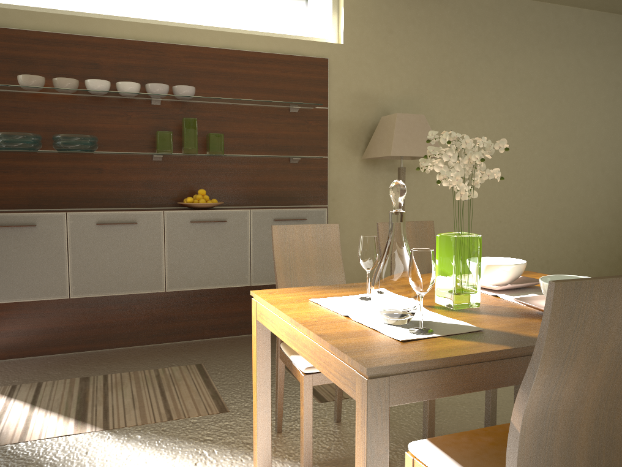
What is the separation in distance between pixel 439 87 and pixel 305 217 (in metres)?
1.88

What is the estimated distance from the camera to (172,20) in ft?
13.6

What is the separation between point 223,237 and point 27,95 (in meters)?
1.64

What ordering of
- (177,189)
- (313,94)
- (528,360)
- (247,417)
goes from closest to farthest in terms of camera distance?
(528,360)
(247,417)
(177,189)
(313,94)

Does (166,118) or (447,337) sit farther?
(166,118)

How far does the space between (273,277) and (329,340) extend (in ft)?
8.69

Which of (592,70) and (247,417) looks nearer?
(247,417)

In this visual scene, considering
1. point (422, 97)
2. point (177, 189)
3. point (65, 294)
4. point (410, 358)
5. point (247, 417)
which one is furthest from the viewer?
point (422, 97)

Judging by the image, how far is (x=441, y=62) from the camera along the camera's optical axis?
4.93m

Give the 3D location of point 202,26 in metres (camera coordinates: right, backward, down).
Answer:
(-0.84, -4.22, -1.61)

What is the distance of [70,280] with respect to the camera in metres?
3.57

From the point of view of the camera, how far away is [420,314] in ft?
5.00

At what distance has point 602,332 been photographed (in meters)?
1.14

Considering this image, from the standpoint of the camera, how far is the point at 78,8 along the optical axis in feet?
12.8

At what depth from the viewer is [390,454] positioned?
2449 millimetres

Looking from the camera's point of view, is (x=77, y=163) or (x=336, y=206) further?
(x=336, y=206)

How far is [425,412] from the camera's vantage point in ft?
8.09

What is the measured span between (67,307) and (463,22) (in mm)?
4142

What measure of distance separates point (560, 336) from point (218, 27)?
12.7ft

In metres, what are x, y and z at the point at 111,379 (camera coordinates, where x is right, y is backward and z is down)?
(-1.25, -3.39, 0.91)

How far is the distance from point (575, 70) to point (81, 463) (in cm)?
553

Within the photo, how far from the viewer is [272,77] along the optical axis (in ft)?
14.2

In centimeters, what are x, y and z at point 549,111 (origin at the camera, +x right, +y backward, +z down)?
(239, -543, -122)
